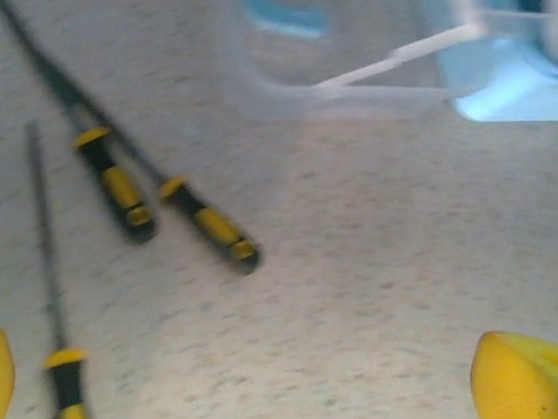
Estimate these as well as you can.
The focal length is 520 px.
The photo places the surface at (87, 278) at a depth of 0.238 m.
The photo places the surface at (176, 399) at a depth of 0.237 m.
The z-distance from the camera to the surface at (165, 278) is 0.252 m.
